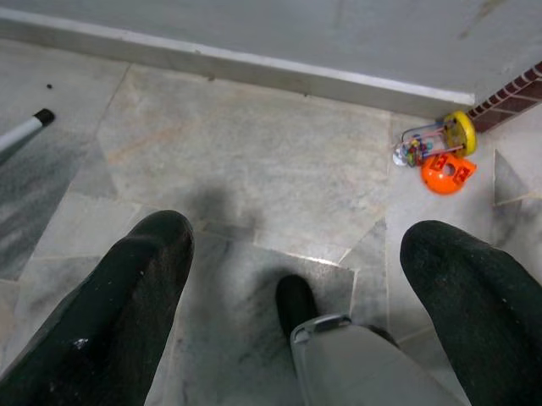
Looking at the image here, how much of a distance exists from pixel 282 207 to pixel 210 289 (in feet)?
0.69

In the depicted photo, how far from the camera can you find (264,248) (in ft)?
2.20

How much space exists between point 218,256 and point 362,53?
17.39 inches

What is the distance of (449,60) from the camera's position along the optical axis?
52.5cm

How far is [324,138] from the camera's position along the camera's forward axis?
2.280 feet

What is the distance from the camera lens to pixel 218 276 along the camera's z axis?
663 millimetres

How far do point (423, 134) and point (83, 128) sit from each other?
68.8cm

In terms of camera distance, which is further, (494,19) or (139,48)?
(139,48)

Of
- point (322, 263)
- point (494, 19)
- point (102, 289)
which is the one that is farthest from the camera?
point (322, 263)

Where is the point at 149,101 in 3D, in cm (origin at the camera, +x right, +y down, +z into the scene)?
(-26.0, -21.1, 71.6)

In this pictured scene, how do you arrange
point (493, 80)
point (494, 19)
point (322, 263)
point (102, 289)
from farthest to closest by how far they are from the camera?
point (322, 263) → point (493, 80) → point (494, 19) → point (102, 289)

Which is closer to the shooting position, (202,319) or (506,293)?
(506,293)

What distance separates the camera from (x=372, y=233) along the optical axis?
0.67m

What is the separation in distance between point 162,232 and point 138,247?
12mm

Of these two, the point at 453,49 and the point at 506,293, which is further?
the point at 453,49

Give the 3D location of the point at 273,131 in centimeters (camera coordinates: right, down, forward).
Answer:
(-0.4, -14.4, 70.0)

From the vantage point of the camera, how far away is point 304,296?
63.3 cm

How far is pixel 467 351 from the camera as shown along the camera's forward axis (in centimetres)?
7.6

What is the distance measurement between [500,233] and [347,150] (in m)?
0.34

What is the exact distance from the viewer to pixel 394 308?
0.65 meters

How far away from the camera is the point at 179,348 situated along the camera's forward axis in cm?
63.5

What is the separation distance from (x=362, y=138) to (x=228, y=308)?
1.387 ft

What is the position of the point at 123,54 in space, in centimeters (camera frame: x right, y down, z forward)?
(-31.1, -30.4, 70.4)
